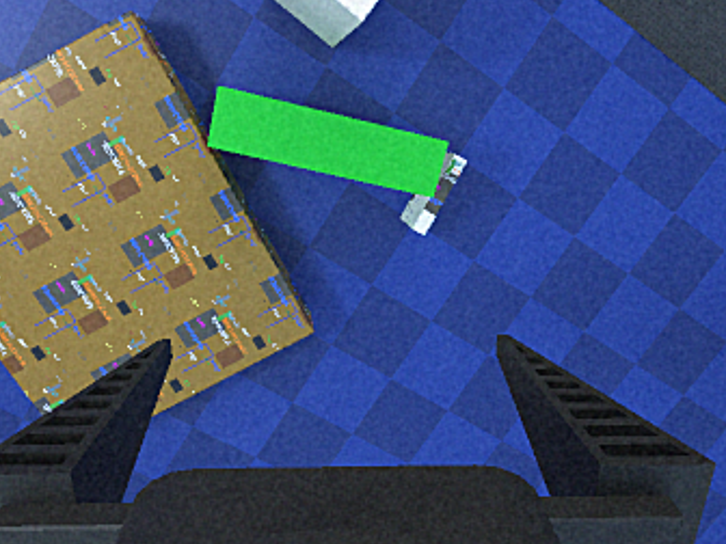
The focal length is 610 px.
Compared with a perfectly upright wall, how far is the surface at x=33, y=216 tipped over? About 90°
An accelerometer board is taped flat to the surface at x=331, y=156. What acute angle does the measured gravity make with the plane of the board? About 90°
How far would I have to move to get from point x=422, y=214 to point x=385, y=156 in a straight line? About 6.5 centimeters
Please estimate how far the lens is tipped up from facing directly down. About 18°
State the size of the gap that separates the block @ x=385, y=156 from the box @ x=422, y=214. About 1.2 centimeters
